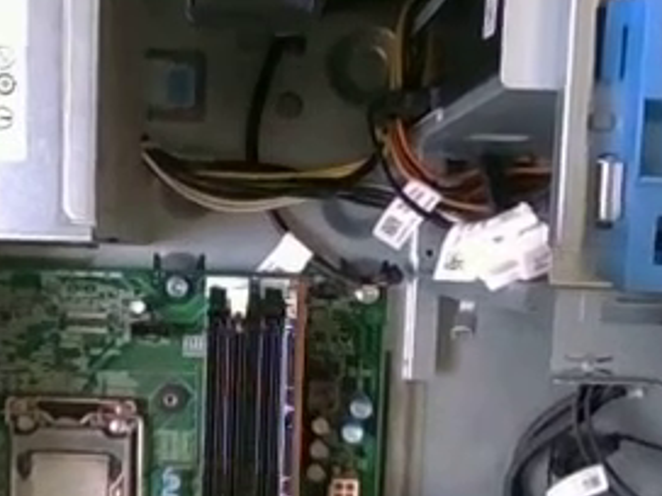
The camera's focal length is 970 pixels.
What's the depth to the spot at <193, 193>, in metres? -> 0.354 meters
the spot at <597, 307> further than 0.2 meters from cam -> yep
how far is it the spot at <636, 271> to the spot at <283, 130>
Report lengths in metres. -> 0.183 meters
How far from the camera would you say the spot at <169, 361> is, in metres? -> 0.361 meters
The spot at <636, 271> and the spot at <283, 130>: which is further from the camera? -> the spot at <283, 130>
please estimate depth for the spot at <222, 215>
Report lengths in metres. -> 0.372 meters
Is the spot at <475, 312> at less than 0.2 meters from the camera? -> nope
